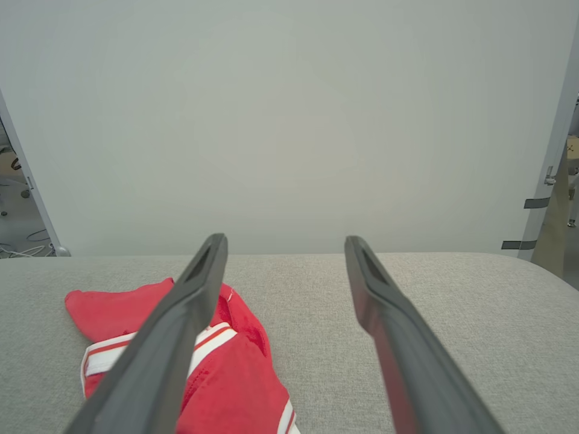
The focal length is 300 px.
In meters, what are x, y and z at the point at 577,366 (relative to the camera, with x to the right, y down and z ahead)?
(0.259, 0.134, 0.265)

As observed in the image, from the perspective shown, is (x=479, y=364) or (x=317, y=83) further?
(x=317, y=83)

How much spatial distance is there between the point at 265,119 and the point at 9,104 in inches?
25.03

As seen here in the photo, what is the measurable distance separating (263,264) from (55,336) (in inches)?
10.69

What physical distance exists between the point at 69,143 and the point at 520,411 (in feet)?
2.965

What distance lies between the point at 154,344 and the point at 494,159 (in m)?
0.660

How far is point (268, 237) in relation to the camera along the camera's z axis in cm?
70.0

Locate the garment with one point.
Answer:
(240,386)

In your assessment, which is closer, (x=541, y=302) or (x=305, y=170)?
(x=541, y=302)

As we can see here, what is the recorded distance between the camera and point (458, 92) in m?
0.525

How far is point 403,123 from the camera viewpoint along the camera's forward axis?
1.833 ft

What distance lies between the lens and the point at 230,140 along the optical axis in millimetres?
619

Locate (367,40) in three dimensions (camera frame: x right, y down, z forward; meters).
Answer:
(0.134, -0.307, 0.512)

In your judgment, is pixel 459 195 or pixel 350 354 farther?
pixel 459 195

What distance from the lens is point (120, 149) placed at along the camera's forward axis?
665 millimetres

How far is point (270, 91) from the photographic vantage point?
56.9cm

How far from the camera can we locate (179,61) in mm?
568

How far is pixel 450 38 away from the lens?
0.494 metres
